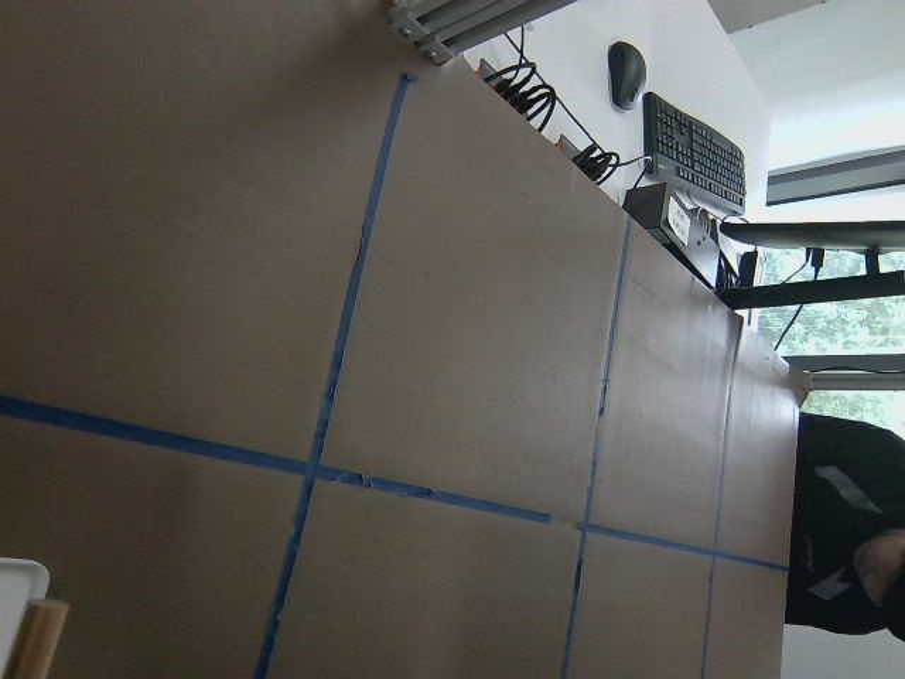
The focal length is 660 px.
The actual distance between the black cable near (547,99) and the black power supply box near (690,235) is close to 42 cm.
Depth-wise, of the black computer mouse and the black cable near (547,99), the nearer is the black cable.
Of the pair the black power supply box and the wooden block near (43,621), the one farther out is the black power supply box.
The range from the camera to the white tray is 34 cm.
